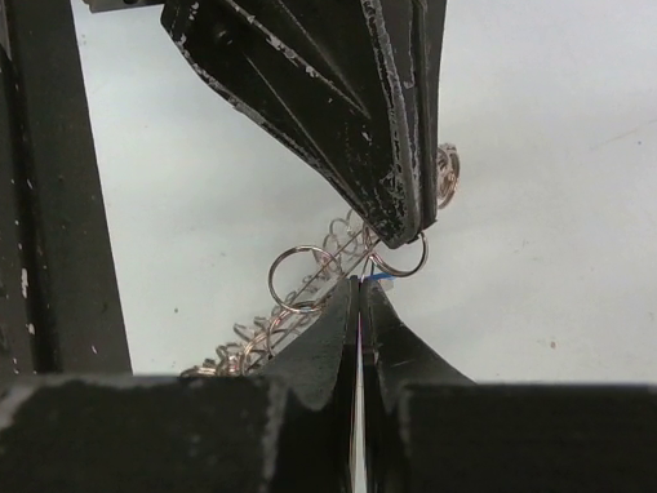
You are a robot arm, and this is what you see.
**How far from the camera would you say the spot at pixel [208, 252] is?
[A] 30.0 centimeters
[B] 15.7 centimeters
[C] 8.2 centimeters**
A

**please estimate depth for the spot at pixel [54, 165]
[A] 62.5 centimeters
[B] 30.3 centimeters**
B

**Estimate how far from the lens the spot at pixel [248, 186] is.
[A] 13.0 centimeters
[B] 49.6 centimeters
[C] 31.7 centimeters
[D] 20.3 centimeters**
C

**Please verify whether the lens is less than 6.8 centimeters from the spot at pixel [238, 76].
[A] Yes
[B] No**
B

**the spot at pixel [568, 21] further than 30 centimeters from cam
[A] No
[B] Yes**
B

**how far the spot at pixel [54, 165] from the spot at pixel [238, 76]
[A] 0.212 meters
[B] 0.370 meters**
A

